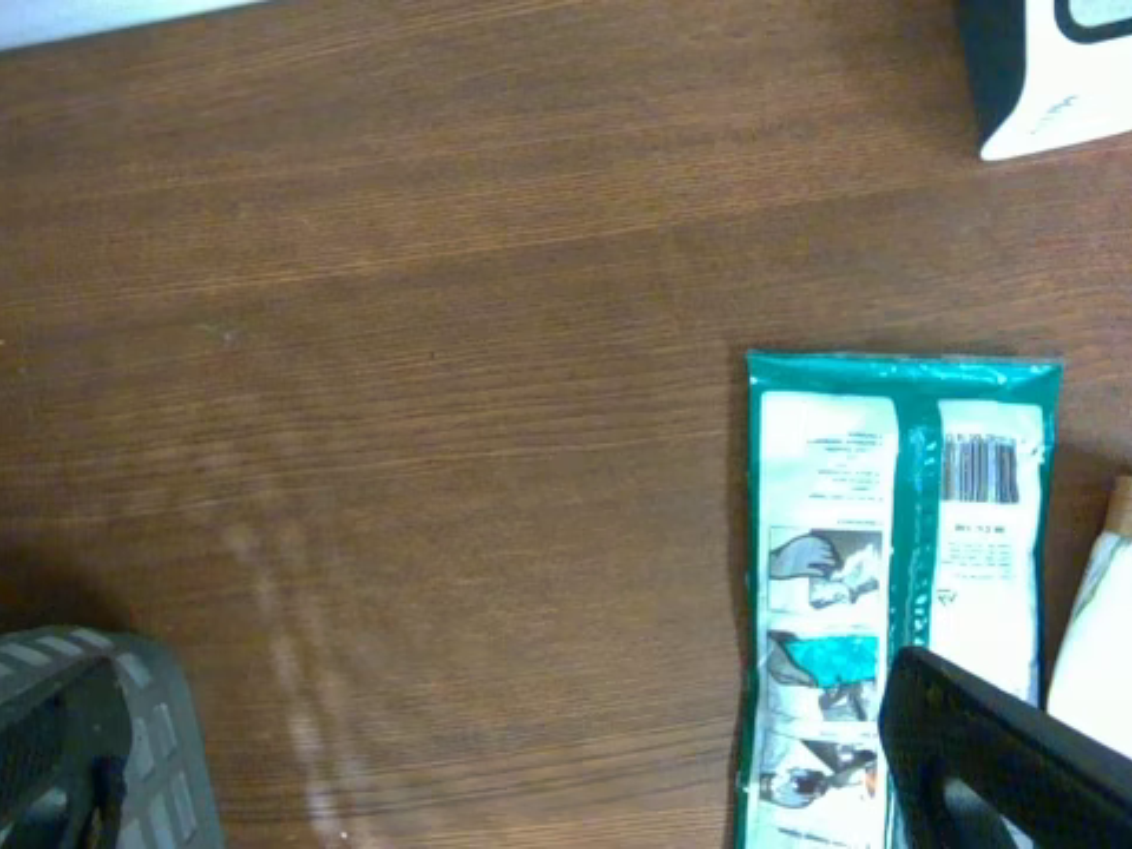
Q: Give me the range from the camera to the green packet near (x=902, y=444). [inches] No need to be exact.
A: around 14 inches
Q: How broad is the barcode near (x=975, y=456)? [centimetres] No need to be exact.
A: around 3 centimetres
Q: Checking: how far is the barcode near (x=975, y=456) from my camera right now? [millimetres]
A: around 345 millimetres
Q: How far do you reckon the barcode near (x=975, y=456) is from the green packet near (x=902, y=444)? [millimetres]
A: around 33 millimetres
